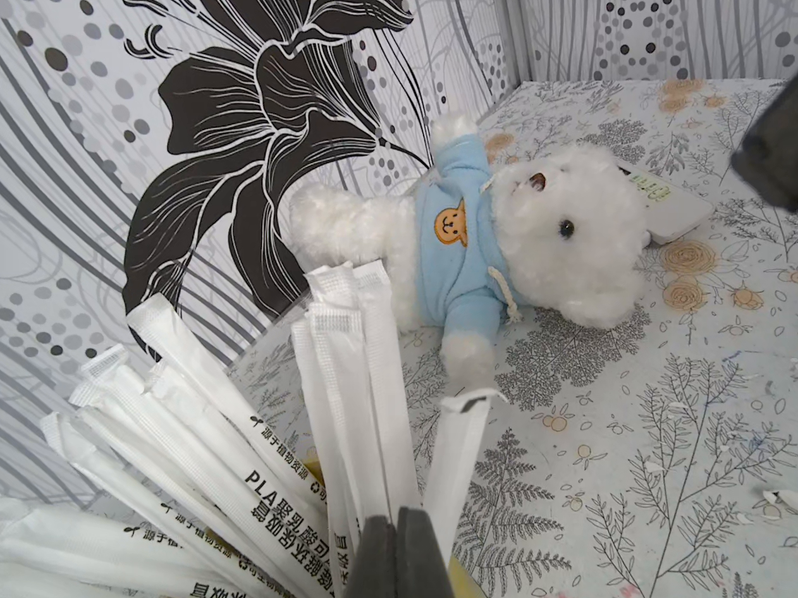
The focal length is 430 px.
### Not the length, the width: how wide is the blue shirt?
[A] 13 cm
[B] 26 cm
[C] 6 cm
C

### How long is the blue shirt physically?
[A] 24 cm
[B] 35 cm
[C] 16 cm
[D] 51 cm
C

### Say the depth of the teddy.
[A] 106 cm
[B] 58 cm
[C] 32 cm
C

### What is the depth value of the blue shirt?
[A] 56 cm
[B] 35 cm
B

